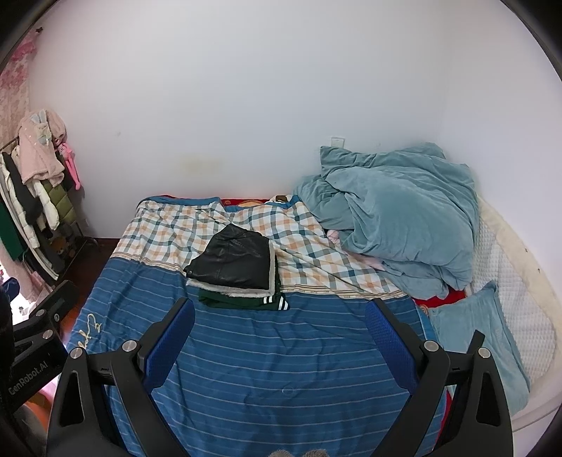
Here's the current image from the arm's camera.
The scene depth at the spot at [233, 66] is 86.5 cm.
From the lens, the crumpled teal duvet seen at [397, 214] is about 71.5 cm away.
The estimated depth of the spot at [329, 351] from the camera is 60.9 cm.
The spot at [318, 341] lies at roughly 64.1 cm from the camera.
The estimated depth of the spot at [117, 233] from the camera is 148.2 cm.
Of the spot at [452, 314] and the spot at [136, 201], the camera is farther from the spot at [136, 201].
From the look of it, the spot at [176, 177] is 122.7 cm from the camera.
